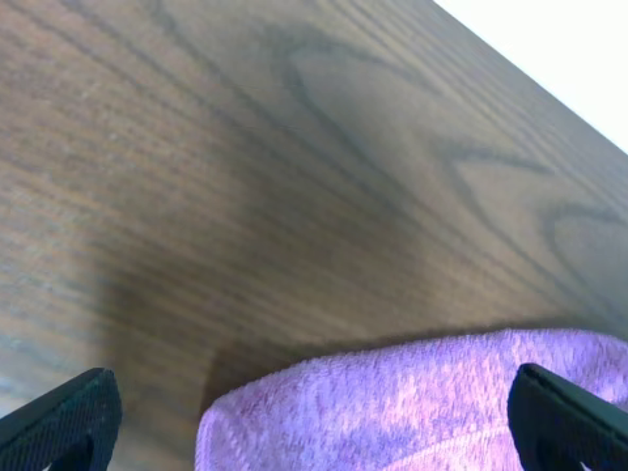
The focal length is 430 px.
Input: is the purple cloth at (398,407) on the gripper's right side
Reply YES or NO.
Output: YES
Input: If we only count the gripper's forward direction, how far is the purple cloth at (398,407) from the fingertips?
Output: 0.074 meters
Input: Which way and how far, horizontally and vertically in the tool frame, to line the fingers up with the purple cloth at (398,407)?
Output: right 0.044 meters; down 0.089 meters
